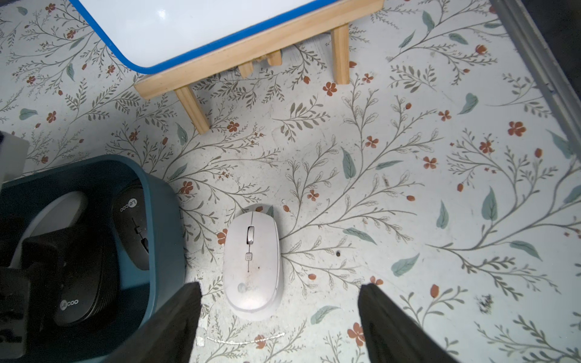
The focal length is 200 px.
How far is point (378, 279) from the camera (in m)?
0.205
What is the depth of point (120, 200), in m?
0.222
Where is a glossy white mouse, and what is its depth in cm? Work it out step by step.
Pixel: (253, 262)
Endpoints: (223, 267), (281, 265)
Size in pixels = √((281 − 223)² + (267 − 265)²) = 58 px
Actual size ≈ 5.8 cm
Depth = focal length × actual size ÷ size in pixels = 200 × 5.8 ÷ 58 = 20.0 cm
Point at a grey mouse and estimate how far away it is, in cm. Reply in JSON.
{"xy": [130, 218], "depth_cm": 21.7}
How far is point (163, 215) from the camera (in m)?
0.198
